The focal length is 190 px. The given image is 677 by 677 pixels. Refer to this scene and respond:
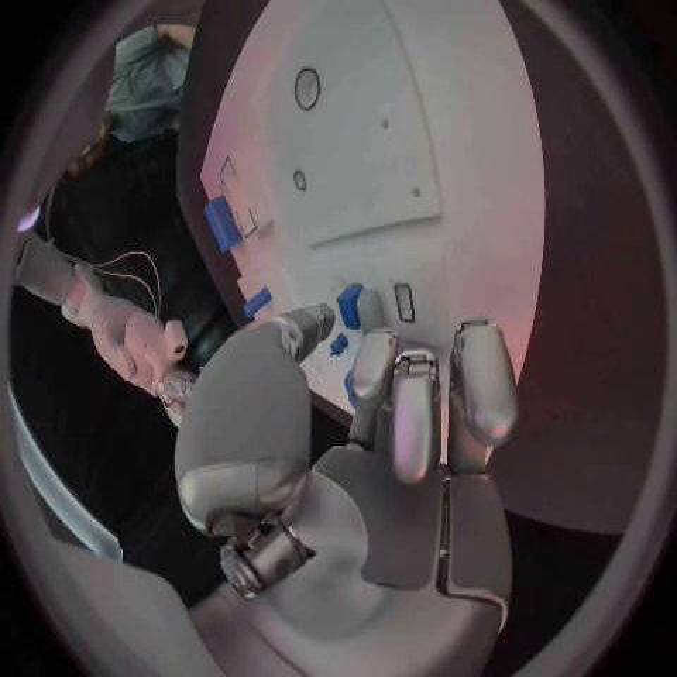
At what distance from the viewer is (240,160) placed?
138 millimetres

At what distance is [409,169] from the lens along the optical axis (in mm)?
75

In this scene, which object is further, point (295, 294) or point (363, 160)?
point (295, 294)

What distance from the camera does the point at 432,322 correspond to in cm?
11.3

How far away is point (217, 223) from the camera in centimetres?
20.1

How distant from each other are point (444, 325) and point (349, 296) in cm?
6.5

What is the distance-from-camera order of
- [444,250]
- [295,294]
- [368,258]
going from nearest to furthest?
[444,250] < [368,258] < [295,294]

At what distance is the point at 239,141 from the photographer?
13.3cm

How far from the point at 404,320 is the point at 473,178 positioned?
8.2cm

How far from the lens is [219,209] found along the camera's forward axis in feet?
0.65

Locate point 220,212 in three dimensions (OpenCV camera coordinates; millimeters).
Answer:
(-156, -132, 200)

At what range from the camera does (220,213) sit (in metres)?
0.20

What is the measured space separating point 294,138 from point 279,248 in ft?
0.32

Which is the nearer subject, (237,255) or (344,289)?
(344,289)

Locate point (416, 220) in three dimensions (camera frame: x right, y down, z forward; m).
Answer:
(0.041, -0.051, 0.092)

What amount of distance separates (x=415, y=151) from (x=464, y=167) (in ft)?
0.08

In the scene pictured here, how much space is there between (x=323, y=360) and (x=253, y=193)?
0.598 feet

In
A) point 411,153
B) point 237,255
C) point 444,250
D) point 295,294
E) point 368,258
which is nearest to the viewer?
point 411,153

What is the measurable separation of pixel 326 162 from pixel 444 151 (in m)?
0.07

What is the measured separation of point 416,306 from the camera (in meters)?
0.11

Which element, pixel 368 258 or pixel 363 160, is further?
pixel 368 258

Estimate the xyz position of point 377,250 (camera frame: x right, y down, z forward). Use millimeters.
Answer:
(23, -46, 118)

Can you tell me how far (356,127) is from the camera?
0.08m
